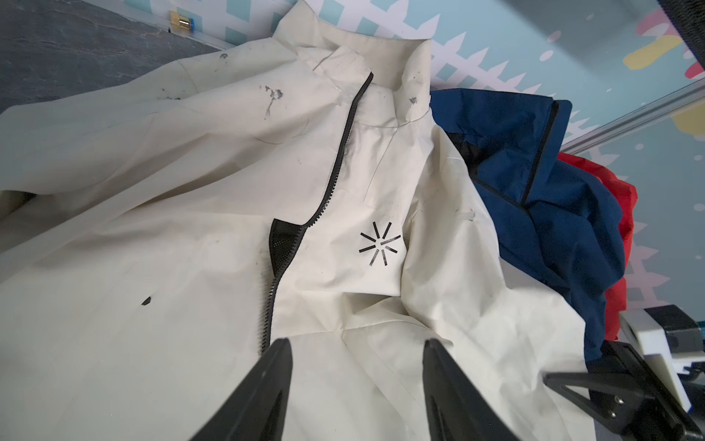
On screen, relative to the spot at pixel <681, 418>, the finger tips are higher.
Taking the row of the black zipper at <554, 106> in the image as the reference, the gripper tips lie below it.
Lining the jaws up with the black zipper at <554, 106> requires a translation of 28 cm right and 6 cm up.
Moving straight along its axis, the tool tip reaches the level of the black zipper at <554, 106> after 30 cm.
